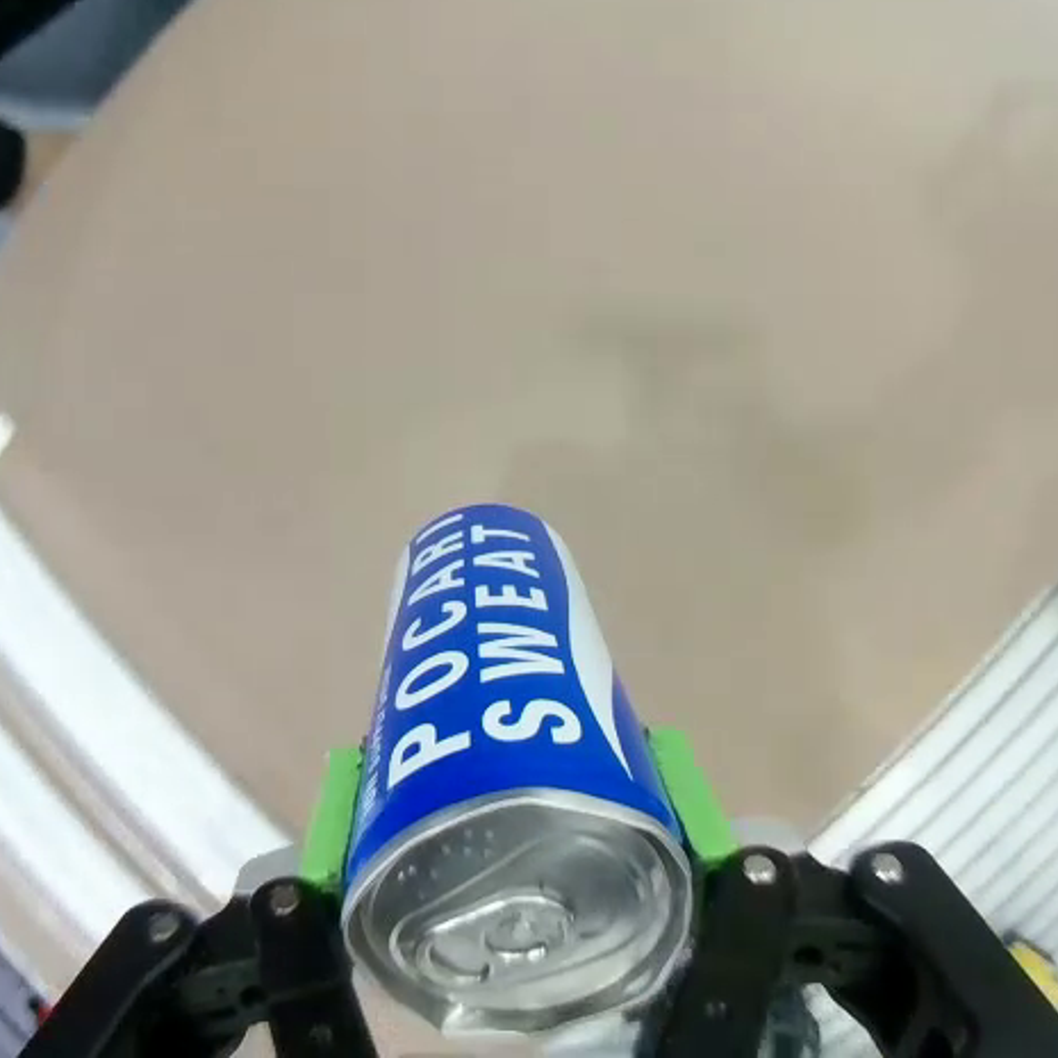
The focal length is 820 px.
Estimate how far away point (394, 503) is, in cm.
42.0
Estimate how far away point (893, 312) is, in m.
0.373
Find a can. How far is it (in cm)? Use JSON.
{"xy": [517, 881], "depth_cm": 10.9}
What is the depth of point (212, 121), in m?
0.410
